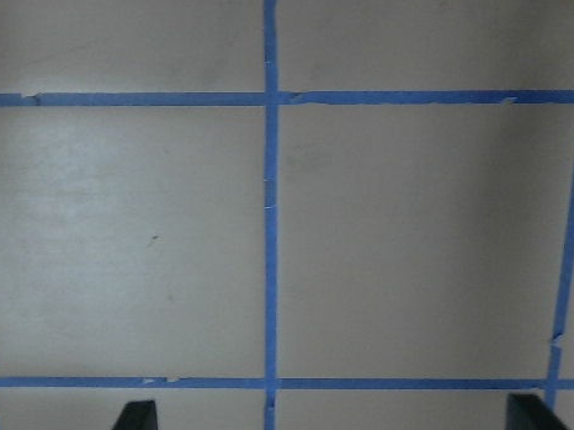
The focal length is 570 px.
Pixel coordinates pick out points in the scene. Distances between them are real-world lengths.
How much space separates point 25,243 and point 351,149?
27.4 cm

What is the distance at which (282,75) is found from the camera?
430mm

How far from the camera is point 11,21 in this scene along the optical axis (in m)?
0.424

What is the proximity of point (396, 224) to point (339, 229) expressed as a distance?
4.5cm

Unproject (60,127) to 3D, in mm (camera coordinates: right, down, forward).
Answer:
(-175, -68, 443)

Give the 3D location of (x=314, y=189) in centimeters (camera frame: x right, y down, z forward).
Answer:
(2.2, -2.0, 45.2)

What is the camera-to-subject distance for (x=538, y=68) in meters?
0.426

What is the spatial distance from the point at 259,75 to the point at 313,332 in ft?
0.701

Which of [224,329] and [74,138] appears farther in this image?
[224,329]

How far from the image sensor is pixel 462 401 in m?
0.495

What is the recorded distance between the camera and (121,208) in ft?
1.502

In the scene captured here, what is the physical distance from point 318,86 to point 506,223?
185 millimetres

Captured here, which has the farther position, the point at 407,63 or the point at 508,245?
the point at 508,245

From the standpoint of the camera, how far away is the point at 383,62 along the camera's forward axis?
1.399 feet

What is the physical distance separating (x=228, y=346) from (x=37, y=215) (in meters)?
0.190

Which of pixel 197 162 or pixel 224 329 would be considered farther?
pixel 224 329

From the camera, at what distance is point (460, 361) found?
486 mm

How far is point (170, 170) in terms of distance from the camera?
1.476 ft

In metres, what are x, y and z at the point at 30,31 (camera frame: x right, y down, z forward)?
(-0.192, -0.137, 0.425)

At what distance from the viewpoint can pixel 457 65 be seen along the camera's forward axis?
426 millimetres

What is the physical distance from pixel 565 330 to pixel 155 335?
13.48 inches
